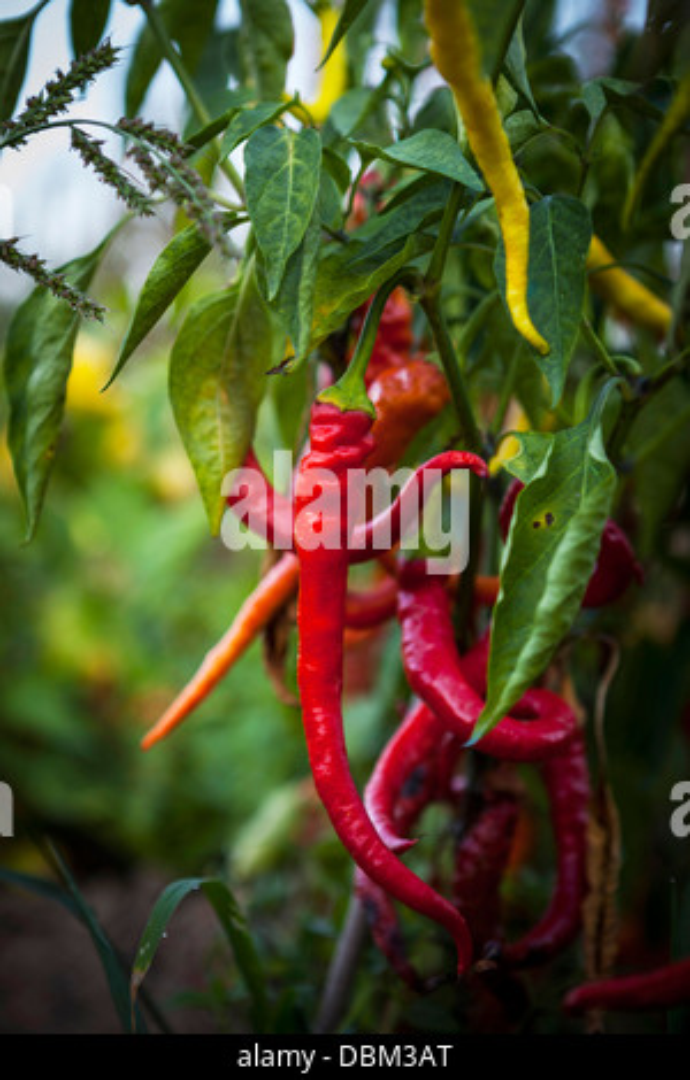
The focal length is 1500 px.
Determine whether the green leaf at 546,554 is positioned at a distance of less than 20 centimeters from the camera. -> nope
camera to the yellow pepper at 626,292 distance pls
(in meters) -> 0.540 meters
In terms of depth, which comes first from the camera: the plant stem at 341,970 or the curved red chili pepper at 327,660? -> the curved red chili pepper
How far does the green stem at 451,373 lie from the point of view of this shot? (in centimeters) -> 44.3 centimeters
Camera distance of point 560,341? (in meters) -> 0.405 meters
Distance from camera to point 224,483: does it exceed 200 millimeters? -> yep
